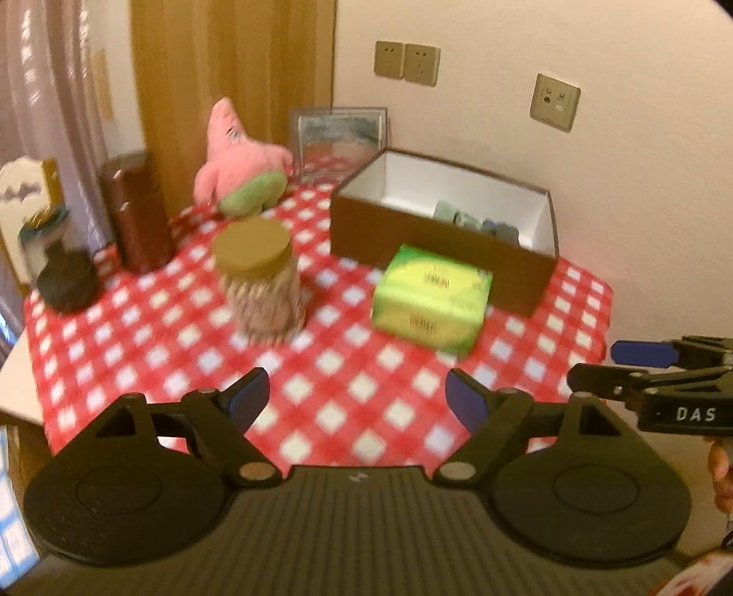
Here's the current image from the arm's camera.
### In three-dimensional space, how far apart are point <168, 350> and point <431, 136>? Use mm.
655 mm

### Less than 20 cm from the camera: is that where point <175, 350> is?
no

